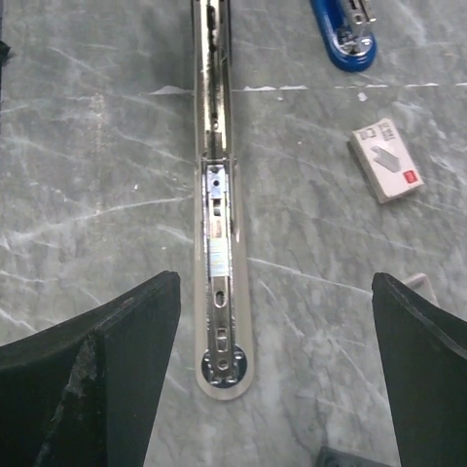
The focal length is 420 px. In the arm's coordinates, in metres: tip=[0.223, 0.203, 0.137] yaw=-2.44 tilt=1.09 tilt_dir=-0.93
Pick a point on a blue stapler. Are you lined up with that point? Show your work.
Blue stapler: at (346, 18)
Going straight down, the gripper lands at: (260, 302)
Gap right in the picture ≈ 0.057 m
Gap up in the picture ≈ 0.199 m
Picture right, in the arm's axes = (cos(yaw), sin(yaw)) = (cos(-2.44), sin(-2.44)) = (-0.764, -0.645)
Picture up, in the arm's axes = (-sin(yaw), cos(yaw)) = (0.645, -0.764)
Move = gap right × picture right + gap up × picture up = 0.057 × (-0.764, -0.645) + 0.199 × (0.645, -0.764) = (0.085, -0.189) m
Target = tip + move = (0.223, 0.203) + (0.085, -0.189) = (0.308, 0.014) m
Length of the move = √(0.085² + (-0.189)²) = 0.207 m
Lined up (within 0.02 m)? 0.207 ≥ 0.02, so no
